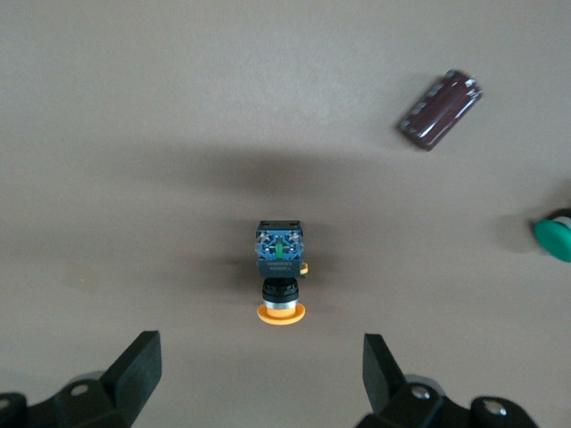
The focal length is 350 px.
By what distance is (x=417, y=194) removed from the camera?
276 mm

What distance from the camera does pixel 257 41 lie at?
24.8 cm

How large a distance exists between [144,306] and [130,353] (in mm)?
191

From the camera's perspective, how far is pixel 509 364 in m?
0.32

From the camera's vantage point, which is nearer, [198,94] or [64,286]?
[198,94]

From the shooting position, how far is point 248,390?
32.7 centimetres

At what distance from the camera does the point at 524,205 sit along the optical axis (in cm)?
27.8

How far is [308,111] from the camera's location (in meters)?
0.26

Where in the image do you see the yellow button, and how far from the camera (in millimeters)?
(279,278), 274 millimeters

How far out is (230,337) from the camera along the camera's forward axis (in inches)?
12.29

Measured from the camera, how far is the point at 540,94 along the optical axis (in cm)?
25.6

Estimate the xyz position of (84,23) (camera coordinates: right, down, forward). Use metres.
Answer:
(-0.146, -0.138, 0.246)

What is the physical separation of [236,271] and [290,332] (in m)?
0.07

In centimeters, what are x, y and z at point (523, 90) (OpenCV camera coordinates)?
(17.6, -9.3, 25.5)

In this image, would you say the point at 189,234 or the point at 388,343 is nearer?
the point at 189,234

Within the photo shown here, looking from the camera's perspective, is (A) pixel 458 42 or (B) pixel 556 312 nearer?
(A) pixel 458 42

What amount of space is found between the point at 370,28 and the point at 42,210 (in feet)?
0.97

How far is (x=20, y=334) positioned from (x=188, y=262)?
0.575ft
